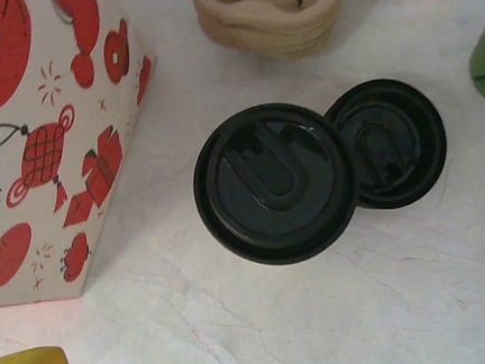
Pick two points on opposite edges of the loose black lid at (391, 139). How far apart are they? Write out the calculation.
True size ≈ 8.9 cm
Opposite edges: (370, 81), (414, 201)
Size in the image = √((414 − 370)² + (201 − 81)²) = 128 px
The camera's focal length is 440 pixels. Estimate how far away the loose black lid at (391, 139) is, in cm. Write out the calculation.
Depth = focal length × true size ÷ size in the image = 440 × 8.9 ÷ 128 = 30.6 cm
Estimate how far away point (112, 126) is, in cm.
30.9
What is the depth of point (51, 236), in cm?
27.9
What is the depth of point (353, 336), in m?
0.327
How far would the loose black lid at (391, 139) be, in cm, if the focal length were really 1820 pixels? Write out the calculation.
Depth = focal length × true size ÷ size in the image = 1820 × 8.9 ÷ 128 = 126.5 cm
